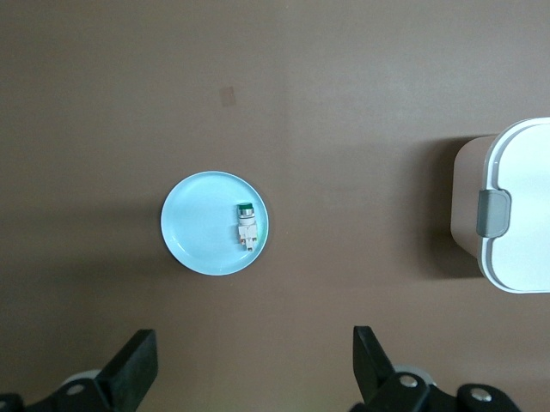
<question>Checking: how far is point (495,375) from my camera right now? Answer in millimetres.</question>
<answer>655 millimetres</answer>
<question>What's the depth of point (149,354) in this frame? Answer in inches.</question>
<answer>5.6 inches</answer>
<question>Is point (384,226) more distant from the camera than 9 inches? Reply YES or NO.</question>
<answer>YES</answer>
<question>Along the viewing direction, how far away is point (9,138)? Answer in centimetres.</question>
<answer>55.5 centimetres</answer>
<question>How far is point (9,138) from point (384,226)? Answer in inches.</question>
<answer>26.0 inches</answer>
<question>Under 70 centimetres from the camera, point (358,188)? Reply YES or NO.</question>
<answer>YES</answer>
